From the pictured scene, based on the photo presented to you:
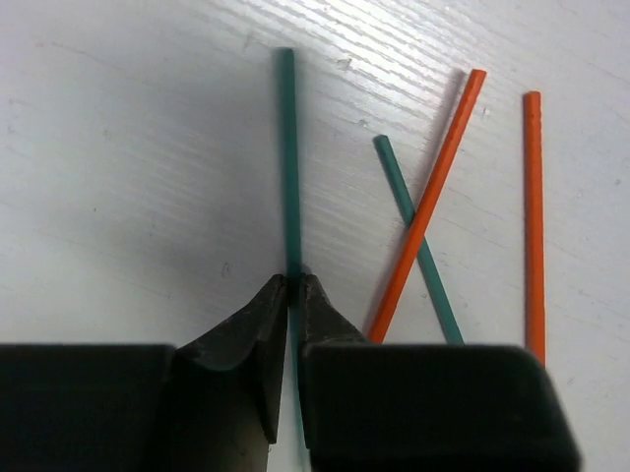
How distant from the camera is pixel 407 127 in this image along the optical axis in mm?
129

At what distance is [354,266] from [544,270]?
7.8 cm

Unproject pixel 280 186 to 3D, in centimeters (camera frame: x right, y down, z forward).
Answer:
(-1.0, -1.9, 13.5)

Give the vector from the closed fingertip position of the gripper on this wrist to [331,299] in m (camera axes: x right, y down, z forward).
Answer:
(0.012, 0.001, -0.037)

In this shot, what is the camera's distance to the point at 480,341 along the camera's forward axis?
0.17 m

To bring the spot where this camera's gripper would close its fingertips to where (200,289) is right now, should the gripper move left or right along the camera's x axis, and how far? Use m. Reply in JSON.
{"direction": "left", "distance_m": 0.036}

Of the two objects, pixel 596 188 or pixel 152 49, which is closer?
pixel 152 49

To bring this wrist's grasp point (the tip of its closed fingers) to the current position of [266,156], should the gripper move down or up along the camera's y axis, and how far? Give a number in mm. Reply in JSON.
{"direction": "up", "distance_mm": 45}

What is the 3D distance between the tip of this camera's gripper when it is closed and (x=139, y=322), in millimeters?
64

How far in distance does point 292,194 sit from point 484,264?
3.18 inches

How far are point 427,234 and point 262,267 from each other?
0.06 metres

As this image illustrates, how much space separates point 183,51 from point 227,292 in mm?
85

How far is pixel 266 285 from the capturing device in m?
0.13

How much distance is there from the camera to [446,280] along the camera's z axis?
0.15 m

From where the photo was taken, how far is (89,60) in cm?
11.6

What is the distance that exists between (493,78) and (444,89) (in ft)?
0.05

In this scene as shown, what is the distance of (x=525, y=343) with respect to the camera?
0.555 ft

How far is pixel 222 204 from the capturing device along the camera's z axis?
5.35 inches

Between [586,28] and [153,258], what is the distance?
0.536 ft

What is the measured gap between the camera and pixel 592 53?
0.404 feet

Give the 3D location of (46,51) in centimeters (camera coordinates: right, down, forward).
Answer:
(-7.8, -5.6, 11.4)

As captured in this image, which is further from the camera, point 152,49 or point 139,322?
point 139,322

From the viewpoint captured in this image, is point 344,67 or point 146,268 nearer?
point 344,67

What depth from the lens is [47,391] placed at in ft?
0.10

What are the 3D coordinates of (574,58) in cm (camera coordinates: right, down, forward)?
(8.6, -5.9, 12.3)
